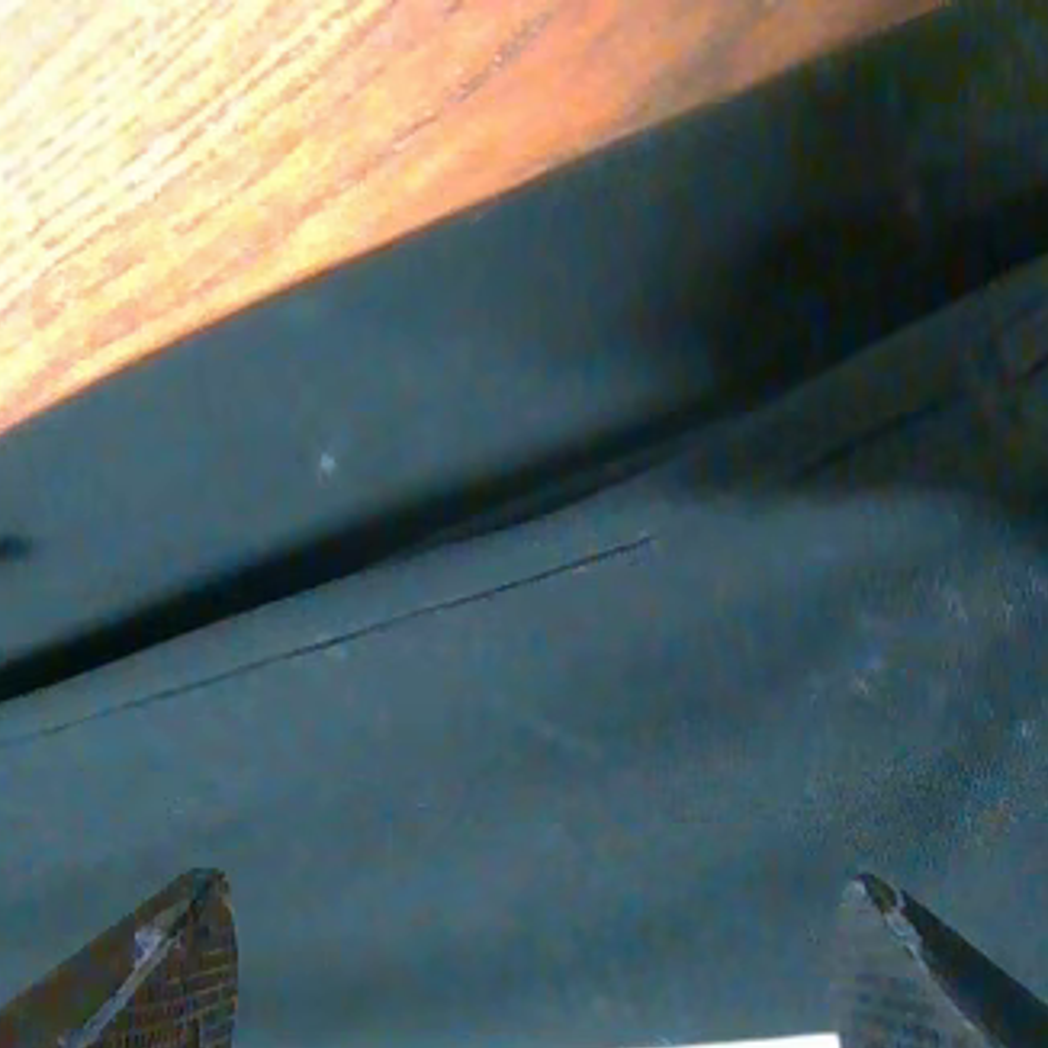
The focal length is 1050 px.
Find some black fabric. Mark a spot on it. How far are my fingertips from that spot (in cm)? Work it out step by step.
Where the fingertips would meet: at (535, 957), depth ≈ 9.5 cm
Black fabric: at (892, 496), depth ≈ 19.0 cm
Ahead = object depth - fingertip depth = 19.0 - 9.5 = 9.5 cm
Right of the fingertips ≈ 6.5 cm
Down from the fingertips ≈ -4.9 cm
Distance = √(ahead² + right² + down²) = √(9.5² + 6.5² + (-4.9)²) = 12.5 cm
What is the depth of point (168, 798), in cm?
25.3
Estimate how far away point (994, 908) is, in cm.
18.7
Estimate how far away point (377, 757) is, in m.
0.232
